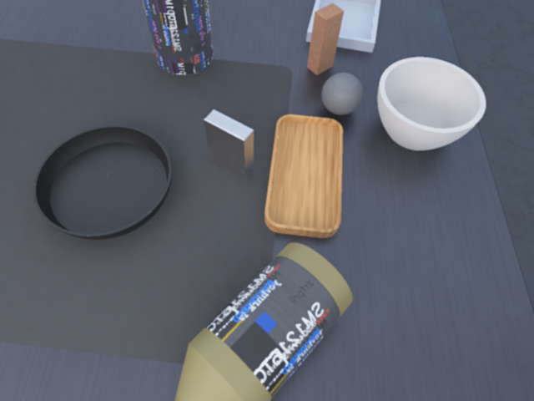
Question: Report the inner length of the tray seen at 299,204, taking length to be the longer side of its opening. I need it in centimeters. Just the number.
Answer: 12.8

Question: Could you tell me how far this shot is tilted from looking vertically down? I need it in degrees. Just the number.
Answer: 31

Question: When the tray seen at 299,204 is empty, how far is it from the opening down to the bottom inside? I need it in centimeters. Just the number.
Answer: 0.8

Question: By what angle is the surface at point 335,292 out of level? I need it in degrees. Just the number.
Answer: 41

